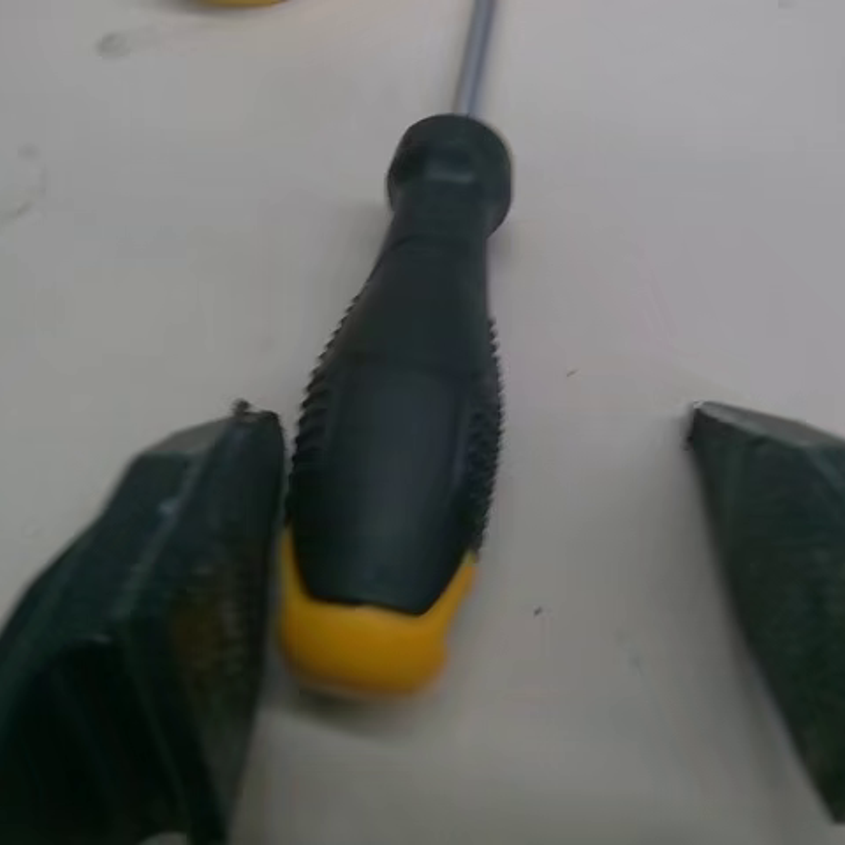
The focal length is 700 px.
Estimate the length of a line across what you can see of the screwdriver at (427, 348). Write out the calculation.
Actual span ≈ 2.1 cm
Edge pixels: (337, 332), (496, 361)
Span in the image = √((496 − 337)² + (361 − 332)²) = 162 px
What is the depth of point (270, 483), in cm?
8.5
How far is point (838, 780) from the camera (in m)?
0.065
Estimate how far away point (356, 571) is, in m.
0.077
